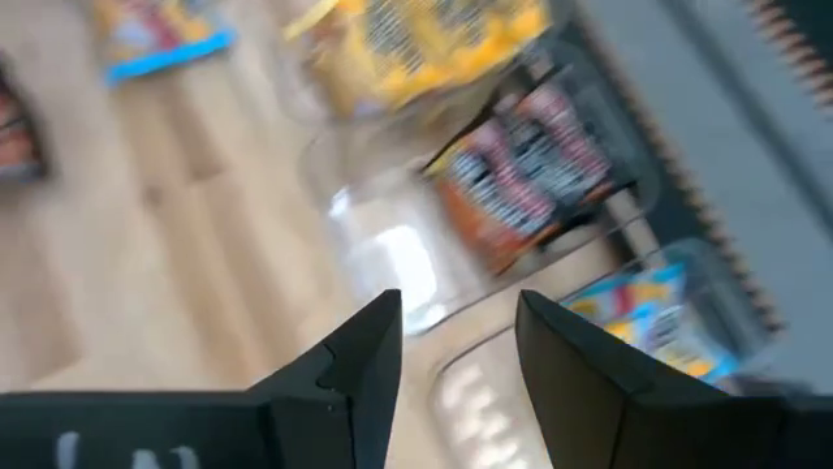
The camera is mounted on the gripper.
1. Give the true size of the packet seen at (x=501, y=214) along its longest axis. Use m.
0.119 m, roughly.
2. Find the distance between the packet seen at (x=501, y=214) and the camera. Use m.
I'd estimate 0.357 m.
